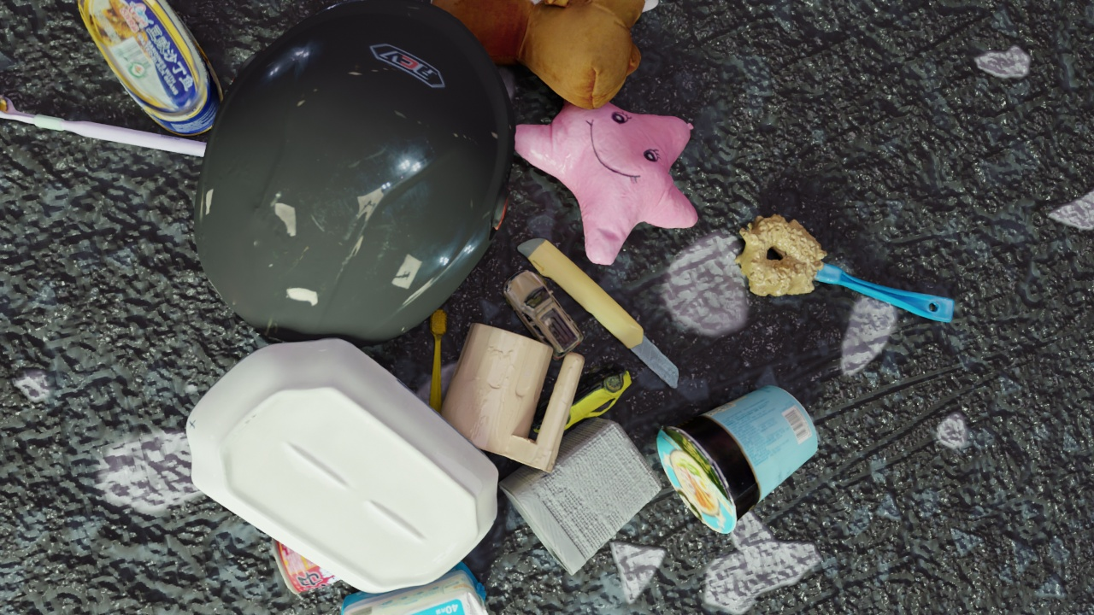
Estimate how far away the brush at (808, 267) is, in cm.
80.1
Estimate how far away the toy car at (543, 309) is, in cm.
74.2
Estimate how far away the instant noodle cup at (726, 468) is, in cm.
74.2
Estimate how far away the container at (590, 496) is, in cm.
71.5
